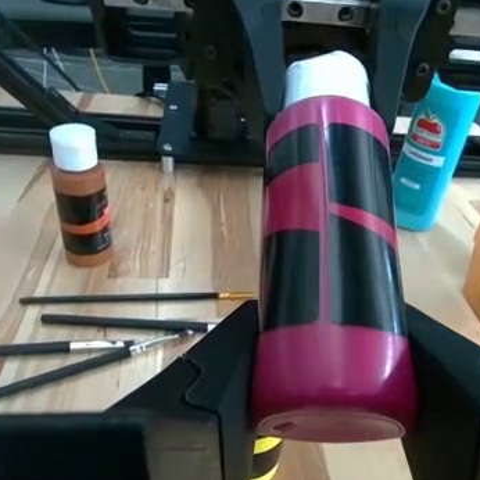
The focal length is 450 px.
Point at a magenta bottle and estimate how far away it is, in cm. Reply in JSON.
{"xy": [335, 387], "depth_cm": 7.3}
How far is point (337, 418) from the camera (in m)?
0.077
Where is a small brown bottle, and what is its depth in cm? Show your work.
Location: (78, 172)
Edges: (70, 124), (91, 266)
Size in pixels = sqrt((91 - 70)^2 + (266 - 124)^2) = 144 px
Actual size ≈ 10.1 cm
Distance = focal length * actual size / size in pixels = 450 * 10.1 / 144 = 31.6 cm
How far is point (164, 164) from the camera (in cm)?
44.9
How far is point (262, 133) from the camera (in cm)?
12.9
